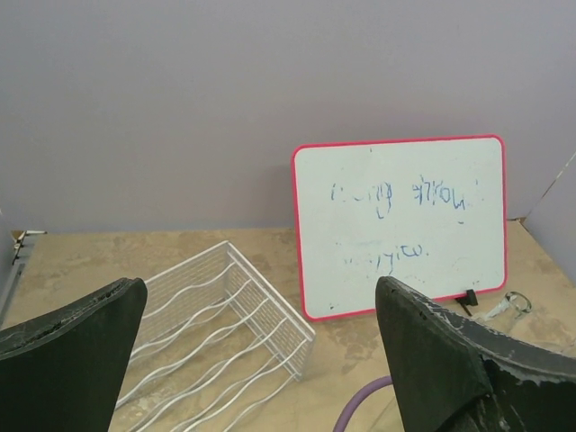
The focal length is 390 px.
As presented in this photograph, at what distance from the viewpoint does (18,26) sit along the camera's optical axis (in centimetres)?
51.2

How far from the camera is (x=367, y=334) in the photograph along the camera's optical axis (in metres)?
0.68

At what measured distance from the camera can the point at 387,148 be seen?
2.217ft

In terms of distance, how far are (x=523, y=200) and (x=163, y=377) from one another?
0.91 metres

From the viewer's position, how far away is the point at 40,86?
1.867 ft

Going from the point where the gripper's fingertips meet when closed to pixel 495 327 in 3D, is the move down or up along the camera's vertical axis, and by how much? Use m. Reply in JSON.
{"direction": "down", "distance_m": 0.106}

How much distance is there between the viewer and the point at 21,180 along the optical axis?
2.191 feet

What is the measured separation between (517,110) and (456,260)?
1.066ft

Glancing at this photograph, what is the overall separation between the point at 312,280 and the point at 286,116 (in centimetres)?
28.8

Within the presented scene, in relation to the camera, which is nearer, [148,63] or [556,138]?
[148,63]

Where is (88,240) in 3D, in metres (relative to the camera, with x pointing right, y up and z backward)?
(-0.391, -0.048, -0.746)

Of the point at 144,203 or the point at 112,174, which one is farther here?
the point at 144,203

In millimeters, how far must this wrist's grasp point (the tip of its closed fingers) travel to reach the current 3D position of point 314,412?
500

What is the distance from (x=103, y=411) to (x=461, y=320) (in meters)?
0.10

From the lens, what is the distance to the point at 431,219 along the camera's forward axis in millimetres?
708

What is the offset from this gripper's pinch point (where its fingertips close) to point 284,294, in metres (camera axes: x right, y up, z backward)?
(0.005, -0.120, -0.571)

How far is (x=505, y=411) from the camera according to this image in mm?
66

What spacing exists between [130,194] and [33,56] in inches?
10.84

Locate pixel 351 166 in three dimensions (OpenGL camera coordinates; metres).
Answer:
(0.107, 0.083, -0.661)

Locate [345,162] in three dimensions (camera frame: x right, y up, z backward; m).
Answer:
(0.096, 0.090, -0.657)

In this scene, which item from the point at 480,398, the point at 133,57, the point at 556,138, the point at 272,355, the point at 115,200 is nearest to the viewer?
the point at 480,398

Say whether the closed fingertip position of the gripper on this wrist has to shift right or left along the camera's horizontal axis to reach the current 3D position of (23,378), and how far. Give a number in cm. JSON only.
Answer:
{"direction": "left", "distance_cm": 4.2}

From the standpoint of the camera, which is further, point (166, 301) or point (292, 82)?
point (292, 82)

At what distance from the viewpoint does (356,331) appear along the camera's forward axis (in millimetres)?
681

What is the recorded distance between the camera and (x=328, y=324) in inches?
26.97

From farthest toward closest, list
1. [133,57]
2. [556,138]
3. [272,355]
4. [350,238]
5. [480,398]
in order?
[556,138] > [350,238] > [272,355] > [133,57] > [480,398]

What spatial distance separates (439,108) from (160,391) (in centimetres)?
67.9
